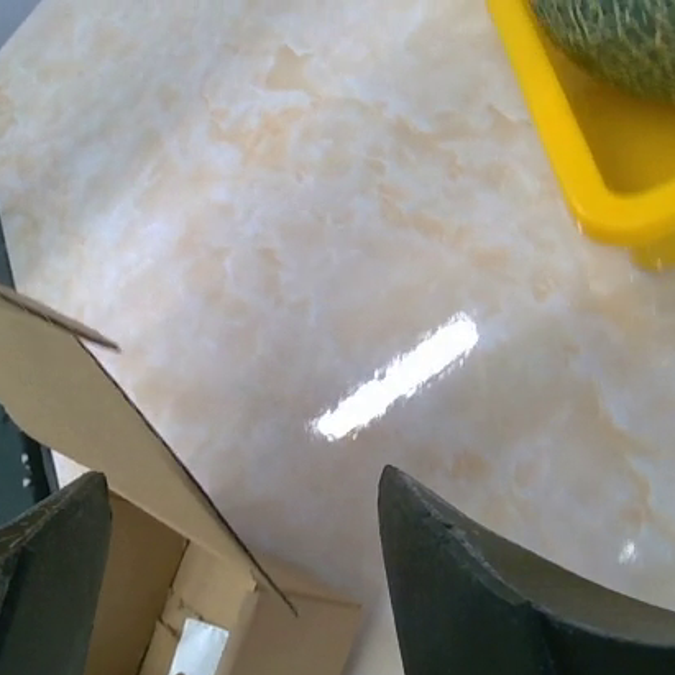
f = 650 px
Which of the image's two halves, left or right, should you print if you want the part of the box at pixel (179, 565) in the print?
left
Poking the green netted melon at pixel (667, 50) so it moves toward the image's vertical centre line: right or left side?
right
